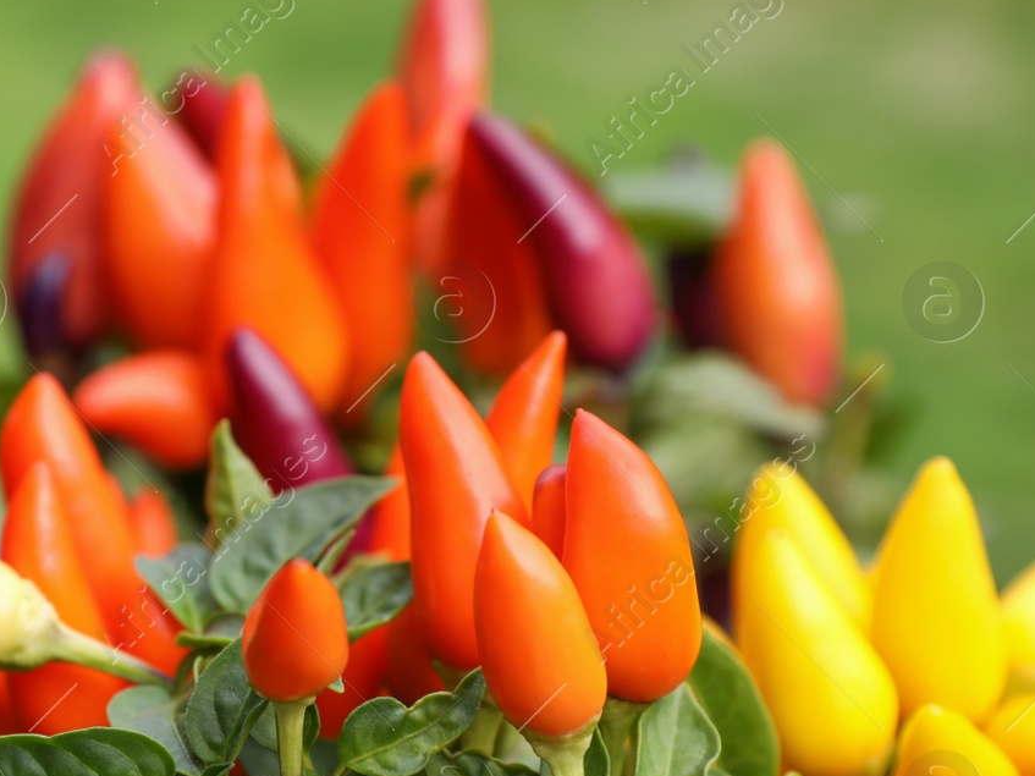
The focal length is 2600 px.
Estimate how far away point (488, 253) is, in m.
0.335
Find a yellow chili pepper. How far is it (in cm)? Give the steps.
Location: (939, 599)
Endpoints: (926, 462), (950, 709)
Apparent size = √((950 - 926)² + (709 - 462)²) = 248 px
Real size ≈ 2.5 cm
Depth = focal length × real size / apparent size = 2600 × 2.5 / 248 = 26.2 cm
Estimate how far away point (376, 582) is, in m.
0.259
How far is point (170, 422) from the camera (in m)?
0.313
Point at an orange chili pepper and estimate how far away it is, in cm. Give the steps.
Location: (269, 260)
Endpoints: (238, 81), (320, 409)
Apparent size = √((320 - 238)² + (409 - 81)²) = 338 px
Real size ≈ 4.0 cm
Depth = focal length × real size / apparent size = 2600 × 4.0 / 338 = 30.8 cm
